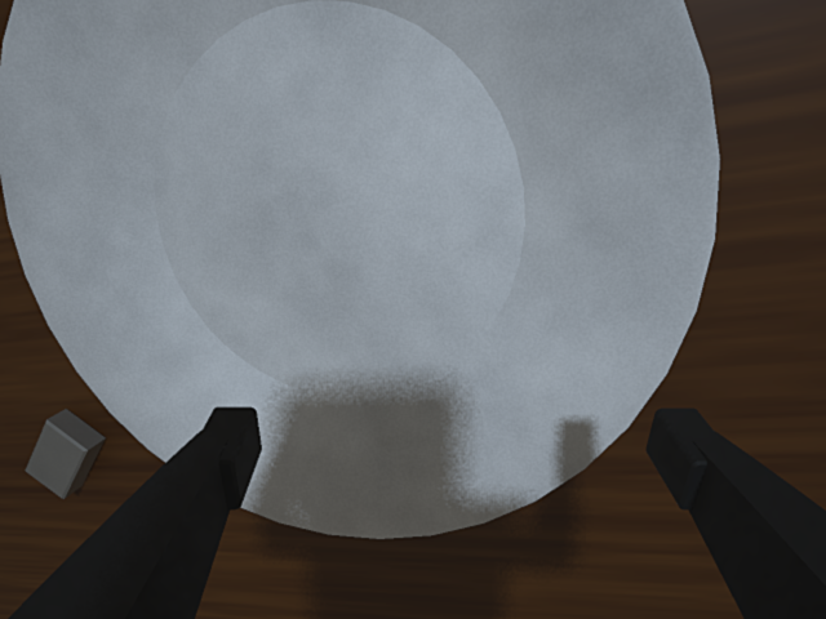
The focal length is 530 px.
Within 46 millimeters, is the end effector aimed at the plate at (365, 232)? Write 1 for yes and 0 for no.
1
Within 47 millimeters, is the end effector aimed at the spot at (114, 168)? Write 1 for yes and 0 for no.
0
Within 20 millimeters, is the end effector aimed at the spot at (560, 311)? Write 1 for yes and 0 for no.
0
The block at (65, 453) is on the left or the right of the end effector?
Looks like left.
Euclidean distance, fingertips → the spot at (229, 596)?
Around 19.5 centimeters, I'd say.
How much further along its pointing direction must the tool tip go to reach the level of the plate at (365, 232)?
That'd be 7.9 centimeters.
